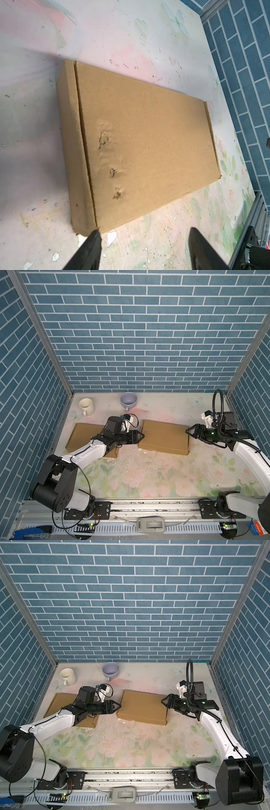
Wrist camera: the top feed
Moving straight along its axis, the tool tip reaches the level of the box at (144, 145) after 113 mm.
